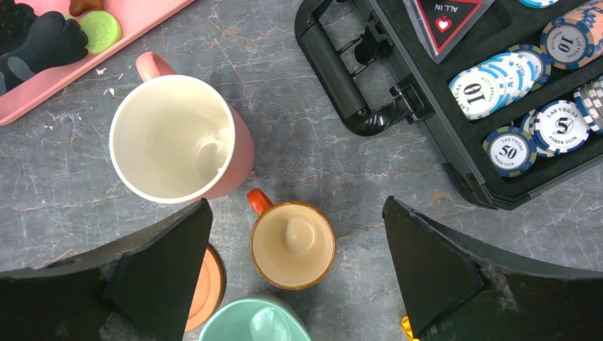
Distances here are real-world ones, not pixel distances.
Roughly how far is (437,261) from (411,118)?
17.1 cm

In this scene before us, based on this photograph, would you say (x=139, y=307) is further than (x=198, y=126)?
No

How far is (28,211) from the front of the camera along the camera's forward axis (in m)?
0.303

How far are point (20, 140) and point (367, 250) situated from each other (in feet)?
1.189

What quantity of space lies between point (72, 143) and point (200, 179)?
0.477ft

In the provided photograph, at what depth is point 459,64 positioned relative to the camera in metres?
0.236

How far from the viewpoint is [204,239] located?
13.9 centimetres

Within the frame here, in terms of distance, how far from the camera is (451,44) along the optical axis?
0.238 meters

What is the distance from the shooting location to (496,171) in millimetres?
226

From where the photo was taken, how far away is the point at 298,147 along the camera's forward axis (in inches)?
11.38

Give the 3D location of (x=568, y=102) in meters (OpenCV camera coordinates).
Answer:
(0.202, -0.052, 0.230)

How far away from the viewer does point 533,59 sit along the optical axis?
24.1cm

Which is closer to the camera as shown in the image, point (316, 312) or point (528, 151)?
point (528, 151)

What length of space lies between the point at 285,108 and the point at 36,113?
0.256m

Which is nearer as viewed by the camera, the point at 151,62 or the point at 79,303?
the point at 79,303

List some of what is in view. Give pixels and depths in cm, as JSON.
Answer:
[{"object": "small brown cup", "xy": [293, 245], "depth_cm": 27.7}, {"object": "pink cup", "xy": [174, 138], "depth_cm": 24.8}, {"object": "teal cup", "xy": [252, 323], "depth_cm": 27.5}]

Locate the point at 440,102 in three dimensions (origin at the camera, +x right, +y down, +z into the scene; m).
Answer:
(0.107, -0.052, 0.232)

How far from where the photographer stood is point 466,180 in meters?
0.241
